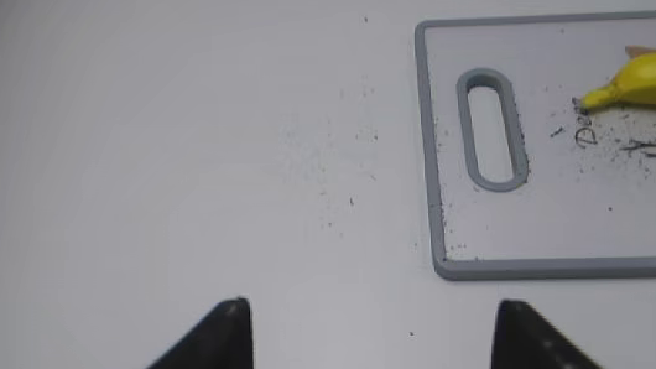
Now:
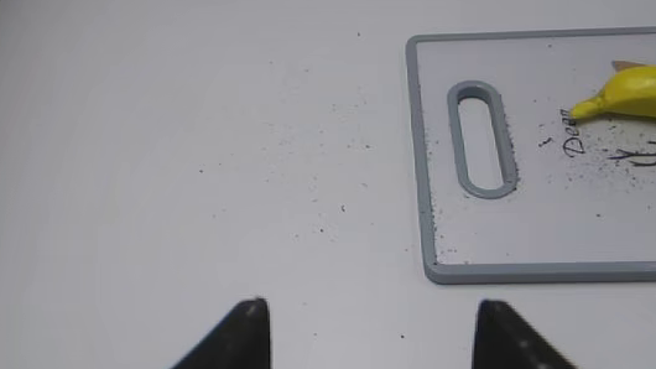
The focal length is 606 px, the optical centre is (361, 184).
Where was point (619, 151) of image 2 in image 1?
[632, 142]
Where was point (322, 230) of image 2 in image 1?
[330, 225]
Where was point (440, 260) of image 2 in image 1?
[449, 256]
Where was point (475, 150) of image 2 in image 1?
[485, 141]
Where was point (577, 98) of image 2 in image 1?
[589, 86]
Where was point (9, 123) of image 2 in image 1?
[14, 115]
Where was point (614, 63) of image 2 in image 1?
[628, 49]
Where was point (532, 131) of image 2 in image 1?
[544, 121]
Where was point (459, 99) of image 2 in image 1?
[469, 88]
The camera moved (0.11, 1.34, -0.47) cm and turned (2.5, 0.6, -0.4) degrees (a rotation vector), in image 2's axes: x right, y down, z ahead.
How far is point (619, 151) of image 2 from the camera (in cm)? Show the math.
Same point in image 1: (632, 142)
Lens distortion: small
Corrected for the turn = (632, 142) rotated by (-2.5, -0.6, 0.4) degrees = (624, 170)
Parallax in y = 170 - 151 = 19 px
Pixels from centre = 170 - 184 = -14 px
Depth = (focal length × move down - pixels from centre × move ahead) / parallax = (606 × 1.34 - (-14) × (-0.47)) / 19 = (812.04 - 6.58) / 19 = 805.46 / 19 = 42.4 cm
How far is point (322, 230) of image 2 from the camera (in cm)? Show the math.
Same point in image 1: (330, 225)
Lens distortion: small
Corrected for the turn = (330, 225) rotated by (-2.5, -0.6, 0.4) degrees = (323, 251)
Parallax in y = 251 - 230 = 21 px
Pixels from centre = 251 - 184 = 67 px
Depth = (focal length × move down - pixels from centre × move ahead) / parallax = (606 × 1.34 - 67 × (-0.47)) / 21 = (812.04 - (-31.49)) / 21 = 843.53 / 21 = 40.2 cm
